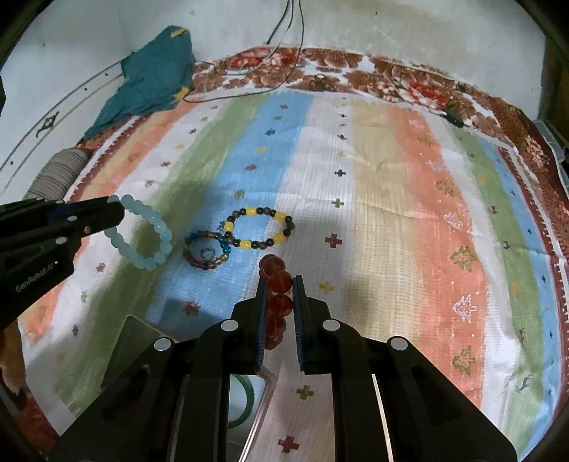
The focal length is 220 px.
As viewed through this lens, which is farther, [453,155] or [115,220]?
[453,155]

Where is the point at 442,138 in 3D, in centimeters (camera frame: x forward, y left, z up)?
(38.5, -37.8, 22.4)

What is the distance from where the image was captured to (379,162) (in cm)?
33.3

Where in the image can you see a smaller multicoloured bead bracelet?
(208, 251)

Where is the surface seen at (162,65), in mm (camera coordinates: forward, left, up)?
(591, 496, 678)

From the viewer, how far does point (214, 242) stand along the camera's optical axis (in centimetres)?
27.1

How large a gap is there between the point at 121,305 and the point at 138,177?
26.4 cm

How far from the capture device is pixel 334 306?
0.213 meters

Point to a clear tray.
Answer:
(267, 398)

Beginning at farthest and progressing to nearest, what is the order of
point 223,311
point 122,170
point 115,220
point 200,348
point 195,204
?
point 122,170 → point 195,204 → point 223,311 → point 115,220 → point 200,348

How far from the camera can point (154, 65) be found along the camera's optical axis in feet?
1.932

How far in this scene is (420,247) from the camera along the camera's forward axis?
0.240 metres

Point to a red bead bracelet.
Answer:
[279, 302]

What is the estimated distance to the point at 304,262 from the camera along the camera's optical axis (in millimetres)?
244

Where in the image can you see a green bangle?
[245, 402]

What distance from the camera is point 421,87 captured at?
1.641 ft

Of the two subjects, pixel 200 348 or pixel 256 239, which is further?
pixel 256 239

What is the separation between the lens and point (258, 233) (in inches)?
10.69

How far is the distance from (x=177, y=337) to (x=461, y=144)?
26.57 inches

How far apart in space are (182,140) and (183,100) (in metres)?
0.314

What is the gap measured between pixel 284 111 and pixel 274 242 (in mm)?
347
